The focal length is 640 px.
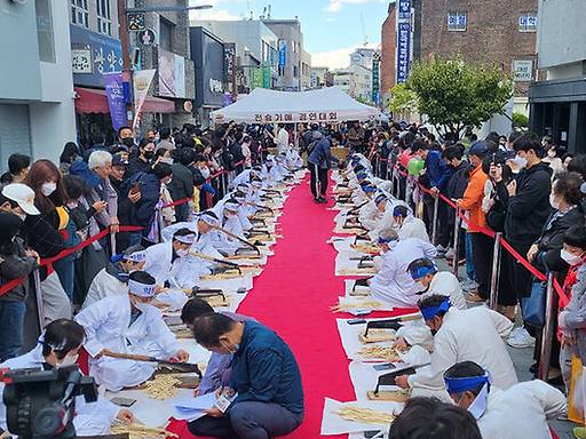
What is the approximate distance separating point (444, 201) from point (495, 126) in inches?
711

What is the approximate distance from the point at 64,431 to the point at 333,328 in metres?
4.05

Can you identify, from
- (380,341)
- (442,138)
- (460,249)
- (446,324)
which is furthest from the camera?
(442,138)

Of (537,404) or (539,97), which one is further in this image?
(539,97)

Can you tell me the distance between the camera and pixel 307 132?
82.3ft

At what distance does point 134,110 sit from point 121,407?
977 cm

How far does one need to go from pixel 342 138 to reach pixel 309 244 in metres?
15.1

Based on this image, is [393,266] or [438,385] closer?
[438,385]

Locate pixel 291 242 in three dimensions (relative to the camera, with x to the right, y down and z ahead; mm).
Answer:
(-27, 393, 10737)

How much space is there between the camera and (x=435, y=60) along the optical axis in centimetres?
2311

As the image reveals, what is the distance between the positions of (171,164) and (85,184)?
3157 mm

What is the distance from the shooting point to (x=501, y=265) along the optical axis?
666 cm

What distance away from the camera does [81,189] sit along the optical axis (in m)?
6.21

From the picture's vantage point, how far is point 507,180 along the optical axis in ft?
21.5

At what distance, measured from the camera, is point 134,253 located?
623cm

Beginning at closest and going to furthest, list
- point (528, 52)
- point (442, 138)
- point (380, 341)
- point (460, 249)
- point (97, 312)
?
point (97, 312), point (380, 341), point (460, 249), point (442, 138), point (528, 52)

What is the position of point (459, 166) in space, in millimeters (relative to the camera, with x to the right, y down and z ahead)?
(2327, -744, 8876)

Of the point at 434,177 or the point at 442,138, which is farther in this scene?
the point at 442,138

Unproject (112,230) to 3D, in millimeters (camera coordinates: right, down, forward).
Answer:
(-2052, 124, 7415)

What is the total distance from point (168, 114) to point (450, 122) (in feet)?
45.9

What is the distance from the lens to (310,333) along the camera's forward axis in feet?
20.9

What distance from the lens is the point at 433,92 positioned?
20.6m

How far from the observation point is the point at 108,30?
19332 mm
